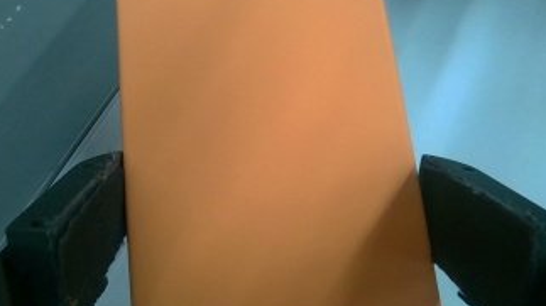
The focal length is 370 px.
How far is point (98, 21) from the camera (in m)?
0.184
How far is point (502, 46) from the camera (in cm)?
20.3
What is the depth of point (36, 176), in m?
0.158
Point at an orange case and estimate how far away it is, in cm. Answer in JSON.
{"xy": [281, 266], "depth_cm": 8.0}
